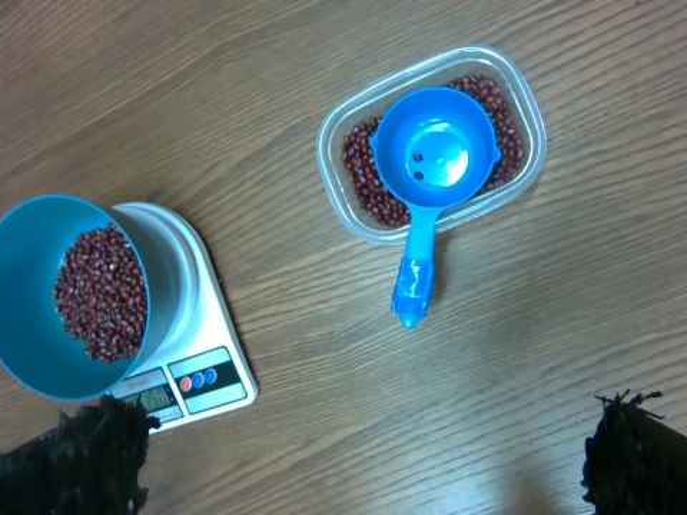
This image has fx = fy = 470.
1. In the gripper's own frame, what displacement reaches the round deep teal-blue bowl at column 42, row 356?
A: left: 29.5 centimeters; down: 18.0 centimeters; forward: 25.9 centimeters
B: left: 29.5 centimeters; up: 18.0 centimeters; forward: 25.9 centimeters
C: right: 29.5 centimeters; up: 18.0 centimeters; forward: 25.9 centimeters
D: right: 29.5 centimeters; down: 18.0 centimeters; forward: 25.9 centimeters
A
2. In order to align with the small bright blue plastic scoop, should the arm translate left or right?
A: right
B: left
A
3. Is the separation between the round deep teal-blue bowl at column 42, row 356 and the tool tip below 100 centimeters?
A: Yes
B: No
A
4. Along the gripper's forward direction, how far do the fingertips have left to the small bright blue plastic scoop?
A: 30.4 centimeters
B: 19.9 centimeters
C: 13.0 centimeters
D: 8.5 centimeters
A
